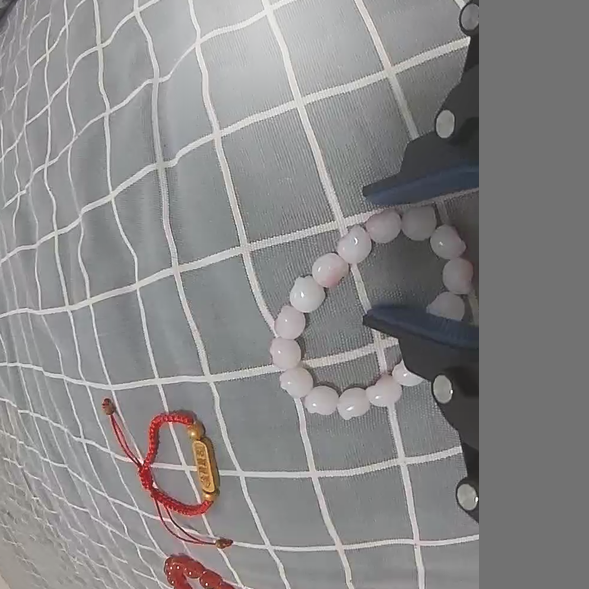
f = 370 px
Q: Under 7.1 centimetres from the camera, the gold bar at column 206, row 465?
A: nope
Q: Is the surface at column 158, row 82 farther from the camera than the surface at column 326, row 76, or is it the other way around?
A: the surface at column 158, row 82
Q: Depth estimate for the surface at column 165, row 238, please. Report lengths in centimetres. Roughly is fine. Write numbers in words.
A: sixteen centimetres
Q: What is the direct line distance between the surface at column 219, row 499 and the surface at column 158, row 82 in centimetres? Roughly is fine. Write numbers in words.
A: twenty-one centimetres
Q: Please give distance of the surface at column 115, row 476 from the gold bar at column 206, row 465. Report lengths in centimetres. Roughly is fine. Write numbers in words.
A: eleven centimetres
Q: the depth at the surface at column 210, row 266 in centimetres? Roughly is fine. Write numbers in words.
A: fifteen centimetres
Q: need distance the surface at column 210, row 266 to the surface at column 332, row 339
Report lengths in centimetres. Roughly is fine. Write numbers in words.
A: six centimetres
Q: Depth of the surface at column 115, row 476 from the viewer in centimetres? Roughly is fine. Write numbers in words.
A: twenty-two centimetres
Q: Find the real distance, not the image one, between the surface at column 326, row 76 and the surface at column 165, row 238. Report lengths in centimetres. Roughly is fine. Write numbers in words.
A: ten centimetres
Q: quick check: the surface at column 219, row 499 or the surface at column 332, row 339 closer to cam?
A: the surface at column 332, row 339
